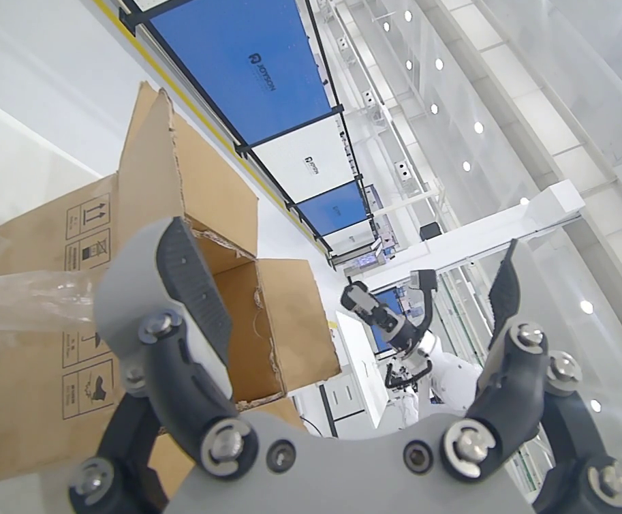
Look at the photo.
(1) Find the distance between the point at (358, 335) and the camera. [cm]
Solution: 219.1
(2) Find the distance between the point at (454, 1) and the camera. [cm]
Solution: 691.9
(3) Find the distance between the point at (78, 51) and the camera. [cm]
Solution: 151.3
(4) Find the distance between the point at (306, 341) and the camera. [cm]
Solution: 57.0
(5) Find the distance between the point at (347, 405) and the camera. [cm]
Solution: 314.2
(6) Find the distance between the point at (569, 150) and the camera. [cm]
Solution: 581.7
